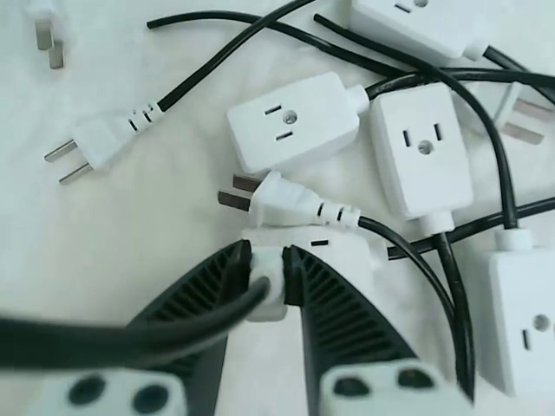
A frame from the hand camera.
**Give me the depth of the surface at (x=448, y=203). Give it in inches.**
5.7 inches

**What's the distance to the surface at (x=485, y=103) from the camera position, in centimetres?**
16.7 centimetres

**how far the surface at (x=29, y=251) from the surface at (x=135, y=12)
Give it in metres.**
0.120 metres

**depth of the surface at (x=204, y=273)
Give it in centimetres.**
11.2 centimetres

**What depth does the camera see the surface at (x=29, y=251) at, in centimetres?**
17.1 centimetres

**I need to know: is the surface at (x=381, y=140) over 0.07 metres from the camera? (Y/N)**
Y

